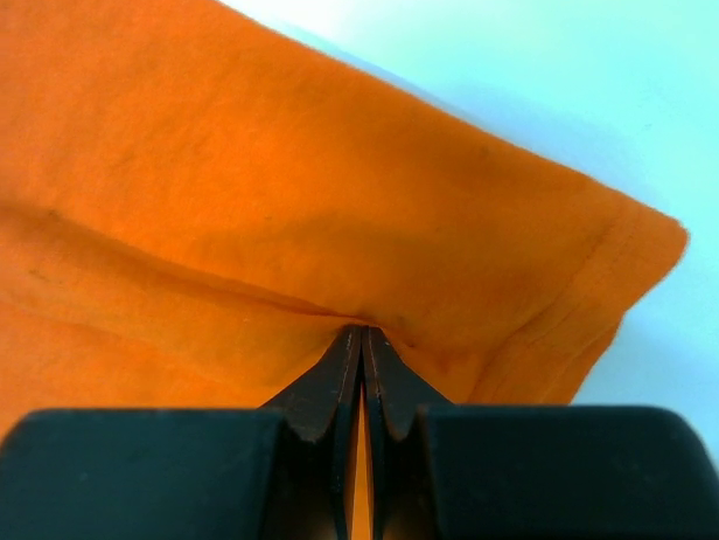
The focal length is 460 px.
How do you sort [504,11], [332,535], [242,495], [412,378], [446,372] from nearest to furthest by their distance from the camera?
[242,495] → [332,535] → [412,378] → [504,11] → [446,372]

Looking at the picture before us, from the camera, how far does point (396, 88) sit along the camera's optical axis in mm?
126

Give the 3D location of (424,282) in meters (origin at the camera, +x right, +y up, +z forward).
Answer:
(0.019, -0.004, 0.137)

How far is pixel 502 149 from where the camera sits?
0.131 metres

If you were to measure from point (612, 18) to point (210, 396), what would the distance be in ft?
0.541

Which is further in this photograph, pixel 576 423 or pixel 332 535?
pixel 332 535

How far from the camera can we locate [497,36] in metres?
0.124

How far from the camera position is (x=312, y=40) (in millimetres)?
123

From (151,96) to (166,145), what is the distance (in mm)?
13

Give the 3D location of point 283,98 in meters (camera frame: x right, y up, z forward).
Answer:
(-0.021, 0.047, 0.127)

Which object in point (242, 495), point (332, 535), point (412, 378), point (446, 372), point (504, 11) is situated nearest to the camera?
point (242, 495)

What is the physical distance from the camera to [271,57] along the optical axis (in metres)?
0.124

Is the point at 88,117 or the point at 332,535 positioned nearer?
the point at 332,535

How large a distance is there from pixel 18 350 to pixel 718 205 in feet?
0.750

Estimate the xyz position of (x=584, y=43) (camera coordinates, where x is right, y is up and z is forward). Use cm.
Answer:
(6.3, 6.3, 12.7)

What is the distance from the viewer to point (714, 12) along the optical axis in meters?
0.126

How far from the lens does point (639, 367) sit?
0.546 feet

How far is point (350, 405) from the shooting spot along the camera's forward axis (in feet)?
0.281

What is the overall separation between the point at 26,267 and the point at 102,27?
6.9 cm

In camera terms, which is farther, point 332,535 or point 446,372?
point 446,372

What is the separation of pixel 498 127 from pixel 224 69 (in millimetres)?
79

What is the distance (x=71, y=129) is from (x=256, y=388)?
92 mm

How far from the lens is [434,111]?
0.420 feet
